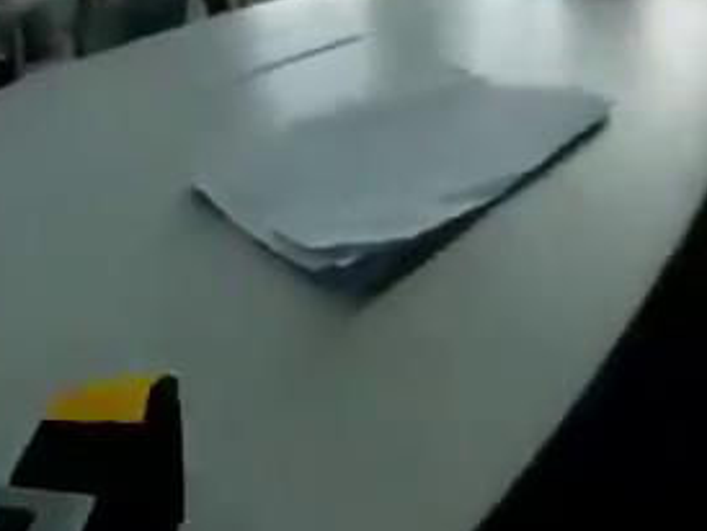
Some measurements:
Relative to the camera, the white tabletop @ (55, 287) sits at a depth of 13 in.
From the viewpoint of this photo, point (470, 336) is 10 in away.
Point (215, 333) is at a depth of 11 in.
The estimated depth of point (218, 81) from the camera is 27 in.
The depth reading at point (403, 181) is 15 in.
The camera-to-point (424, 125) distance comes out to 18 in.
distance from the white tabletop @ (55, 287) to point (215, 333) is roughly 5 in
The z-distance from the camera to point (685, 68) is 20 in.
